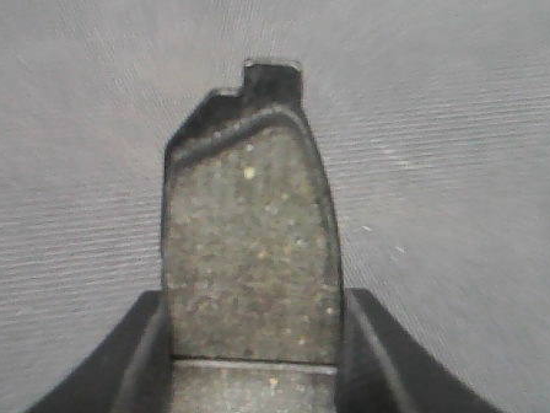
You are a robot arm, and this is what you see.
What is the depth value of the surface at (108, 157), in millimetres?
It's roughly 236 mm from the lens.

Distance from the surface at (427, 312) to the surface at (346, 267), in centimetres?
Around 3.7 cm, point to point.

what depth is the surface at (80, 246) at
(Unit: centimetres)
Somewhere near 22.9 cm.

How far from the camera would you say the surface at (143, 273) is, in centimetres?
Estimated at 23.1 cm.

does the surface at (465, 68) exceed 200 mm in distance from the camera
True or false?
true

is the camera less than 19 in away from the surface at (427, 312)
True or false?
true

